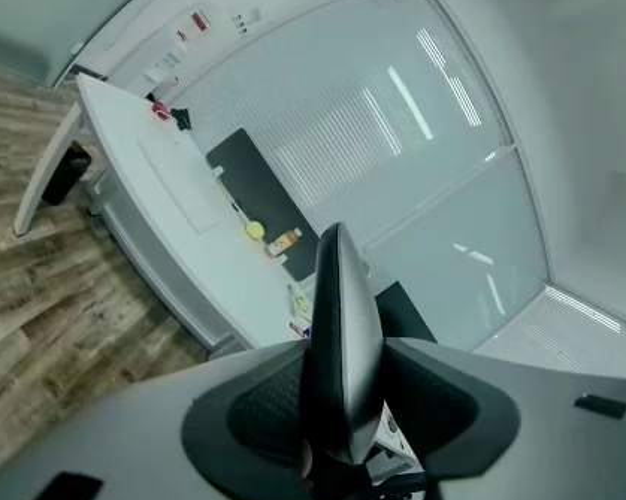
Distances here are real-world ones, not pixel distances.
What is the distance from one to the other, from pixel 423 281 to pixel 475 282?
0.43 meters

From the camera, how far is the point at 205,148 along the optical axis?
100.6 centimetres

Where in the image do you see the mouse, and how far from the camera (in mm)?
[341, 341], 93 mm

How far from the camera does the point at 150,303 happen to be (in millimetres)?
1147

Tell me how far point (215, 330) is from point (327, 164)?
107.9 centimetres

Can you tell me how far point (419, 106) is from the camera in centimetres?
95.9

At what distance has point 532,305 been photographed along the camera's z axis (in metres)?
1.35

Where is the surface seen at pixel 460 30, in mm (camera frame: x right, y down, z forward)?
(812, -1283, 781)

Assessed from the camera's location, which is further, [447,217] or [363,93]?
[447,217]

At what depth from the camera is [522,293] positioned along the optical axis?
134.4 centimetres

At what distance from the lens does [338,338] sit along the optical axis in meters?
0.09

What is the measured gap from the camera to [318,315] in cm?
10.3

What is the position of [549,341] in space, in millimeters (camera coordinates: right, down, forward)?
(1727, 752, 1104)

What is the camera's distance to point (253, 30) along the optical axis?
0.84m

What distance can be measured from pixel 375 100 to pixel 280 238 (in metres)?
0.83

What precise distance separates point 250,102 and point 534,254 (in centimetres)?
215.2

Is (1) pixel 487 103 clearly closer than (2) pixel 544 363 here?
Yes

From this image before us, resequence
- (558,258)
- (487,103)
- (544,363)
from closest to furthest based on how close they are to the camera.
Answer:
(487,103), (544,363), (558,258)
